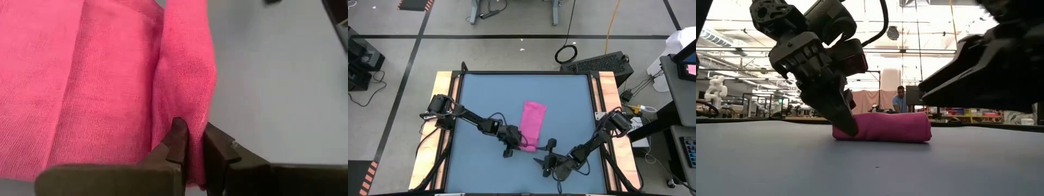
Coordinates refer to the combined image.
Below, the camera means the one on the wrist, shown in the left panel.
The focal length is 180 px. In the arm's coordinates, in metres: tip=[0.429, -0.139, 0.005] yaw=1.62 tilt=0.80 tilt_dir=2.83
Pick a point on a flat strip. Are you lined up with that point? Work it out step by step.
Flat strip: at (81, 81)
Where the gripper would land if it went straight down: (186, 133)
Offset right in the image ≈ -0.068 m
Offset up in the image ≈ 0.026 m
Image right, in the arm's axes = (cos(yaw), sin(yaw)) = (cos(1.62), sin(1.62)) = (-0.049, 0.999)
Image up, in the arm's axes = (-sin(yaw), cos(yaw)) = (-0.999, -0.049)
Move = offset right · image right + offset up · image up = -0.068 · (-0.049, 0.999) + 0.026 · (-0.999, -0.049) = (-0.023, -0.069) m
Goal = tip + move = (0.429, -0.139) + (-0.023, -0.069) = (0.406, -0.208) m
Length of the move = √((-0.023)² + (-0.069)²) = 0.073 m
Lined up (within 0.02 m)? 0.073 ≥ 0.02, so no
